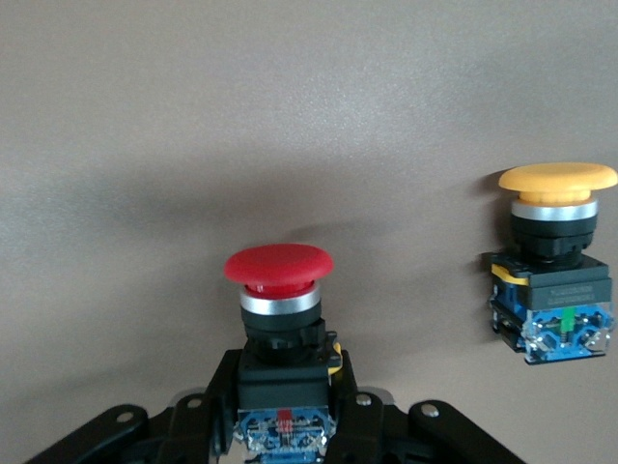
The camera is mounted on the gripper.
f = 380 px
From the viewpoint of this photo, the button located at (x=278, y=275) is 5 inches away.
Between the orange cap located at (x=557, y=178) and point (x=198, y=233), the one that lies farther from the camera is point (x=198, y=233).
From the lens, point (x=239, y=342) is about 7 inches away.
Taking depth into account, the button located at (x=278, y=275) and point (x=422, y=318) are 3 inches apart.
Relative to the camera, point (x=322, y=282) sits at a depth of 7 inches.
